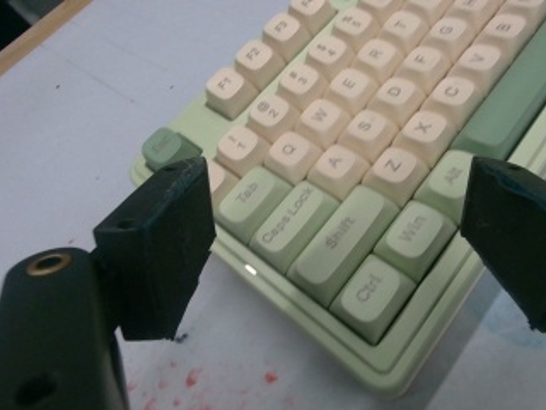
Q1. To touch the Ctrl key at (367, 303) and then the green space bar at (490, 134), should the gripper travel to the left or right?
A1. right

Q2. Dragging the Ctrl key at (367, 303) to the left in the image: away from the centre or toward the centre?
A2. toward the centre

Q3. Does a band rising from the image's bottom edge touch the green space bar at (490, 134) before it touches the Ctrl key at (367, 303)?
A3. no

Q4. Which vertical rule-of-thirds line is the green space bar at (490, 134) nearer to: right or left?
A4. right

